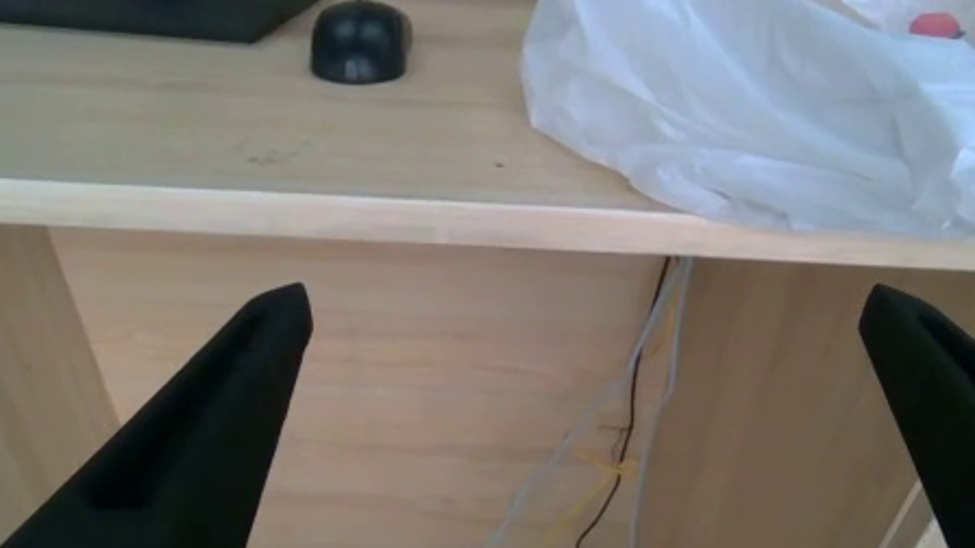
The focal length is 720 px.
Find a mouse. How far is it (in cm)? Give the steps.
Position in the image: (362, 40)
Opposite edges: (312, 42), (410, 42)
Apparent size = 410 - 312 = 98 px
Real size ≈ 5.1 cm
Distance from the camera = focal length * real size / apparent size = 720 * 5.1 / 98 = 37.5 cm
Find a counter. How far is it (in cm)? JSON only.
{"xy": [170, 148], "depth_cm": 28.8}
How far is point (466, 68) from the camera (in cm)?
39.5
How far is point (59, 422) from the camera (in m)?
0.812
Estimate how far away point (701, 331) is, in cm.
75.8
